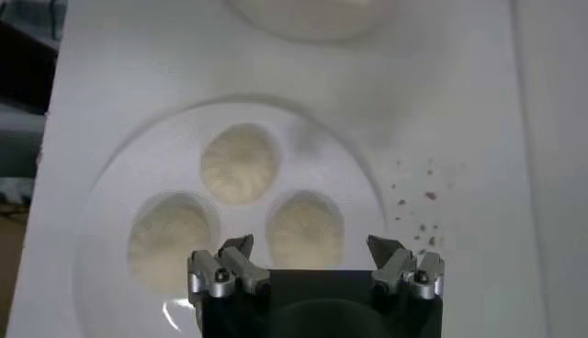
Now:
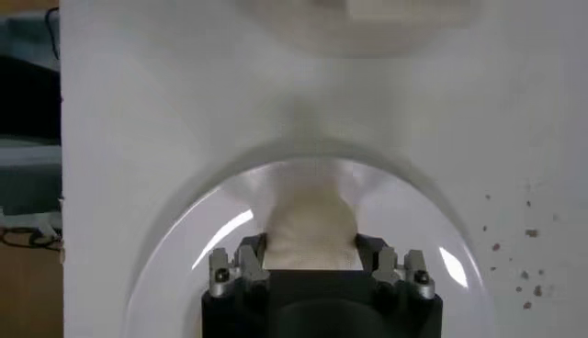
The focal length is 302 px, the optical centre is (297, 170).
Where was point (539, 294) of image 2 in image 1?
[433, 244]
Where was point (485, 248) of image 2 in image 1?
[392, 202]
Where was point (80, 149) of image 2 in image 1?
[71, 79]
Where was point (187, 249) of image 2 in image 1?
[147, 162]
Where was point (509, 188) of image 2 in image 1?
[415, 158]
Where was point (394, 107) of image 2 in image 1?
[330, 84]
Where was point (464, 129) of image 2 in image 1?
[384, 107]
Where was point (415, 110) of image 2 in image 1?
[347, 88]
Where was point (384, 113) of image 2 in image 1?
[322, 87]
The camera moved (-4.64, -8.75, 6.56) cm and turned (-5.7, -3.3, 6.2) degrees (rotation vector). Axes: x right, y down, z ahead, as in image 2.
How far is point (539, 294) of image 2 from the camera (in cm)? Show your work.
Same point in image 1: (433, 244)
Lens distortion: small
With the camera's turn undone = (433, 244) rotated by (5.7, 3.3, -6.2) degrees = (458, 198)
Disparity in y = 198 - 294 = -96 px
Pixels from centre = 198 - 170 = 28 px
Depth = (focal length · move down - pixels from centre · move ahead) / disparity = (302 · (-8.75) - 28 · 6.56) / (-96) = (-2642.5 - 183.68) / (-96) = -2826.18 / (-96) = 29.4 cm
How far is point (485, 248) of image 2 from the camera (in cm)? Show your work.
Same point in image 1: (392, 202)
Lens distortion: small
With the camera's turn undone = (392, 202) rotated by (5.7, 3.3, -6.2) degrees = (412, 161)
Disparity in y = 161 - 248 = -87 px
Pixels from centre = 161 - 170 = -9 px
Depth = (focal length · move down - pixels from centre · move ahead) / disparity = (302 · (-8.75) - (-9) · 6.56) / (-87) = (-2642.5 - (-59.04)) / (-87) = -2583.46 / (-87) = 29.7 cm
